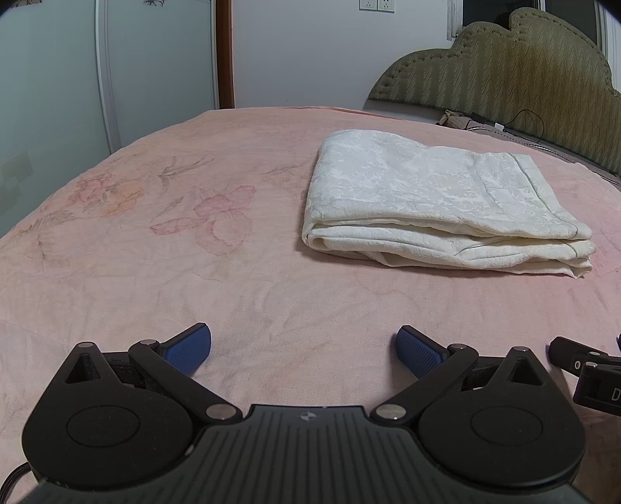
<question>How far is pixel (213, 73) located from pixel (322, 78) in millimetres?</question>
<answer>About 588mm</answer>
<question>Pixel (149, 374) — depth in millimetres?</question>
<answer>About 72mm</answer>
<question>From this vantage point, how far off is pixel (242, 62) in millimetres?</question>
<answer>About 1295mm</answer>
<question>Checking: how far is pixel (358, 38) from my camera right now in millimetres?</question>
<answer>About 1115mm</answer>
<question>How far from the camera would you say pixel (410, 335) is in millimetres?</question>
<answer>About 125mm</answer>
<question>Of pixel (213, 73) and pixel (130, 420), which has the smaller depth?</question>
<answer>Pixel (130, 420)</answer>
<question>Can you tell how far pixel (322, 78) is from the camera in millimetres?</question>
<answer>About 1289mm</answer>
